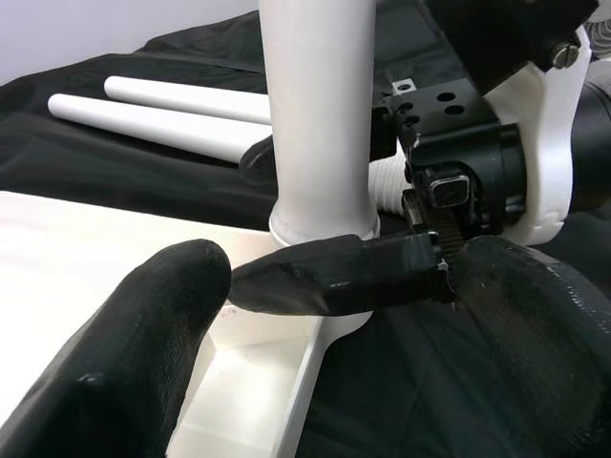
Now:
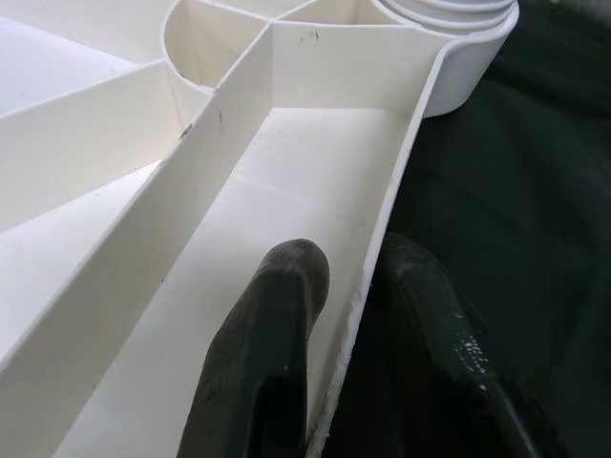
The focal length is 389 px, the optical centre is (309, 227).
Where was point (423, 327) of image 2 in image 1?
on the gripper
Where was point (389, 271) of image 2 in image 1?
on the gripper
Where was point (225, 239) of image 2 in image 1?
out of view
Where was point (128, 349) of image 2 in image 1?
out of view
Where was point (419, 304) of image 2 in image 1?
on the gripper
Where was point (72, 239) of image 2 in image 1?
out of view
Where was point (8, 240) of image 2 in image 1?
out of view
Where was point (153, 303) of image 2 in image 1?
out of view
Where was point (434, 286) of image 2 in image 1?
on the gripper
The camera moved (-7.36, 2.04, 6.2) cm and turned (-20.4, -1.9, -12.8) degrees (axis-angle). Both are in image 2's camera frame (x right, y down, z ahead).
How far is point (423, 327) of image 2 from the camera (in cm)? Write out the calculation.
Same point in image 1: it moves with the camera, so can't triangulate
Estimated depth ≈ 6.3 cm
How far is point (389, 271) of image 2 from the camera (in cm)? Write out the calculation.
Same point in image 1: it moves with the camera, so can't triangulate
Estimated depth ≈ 7.8 cm
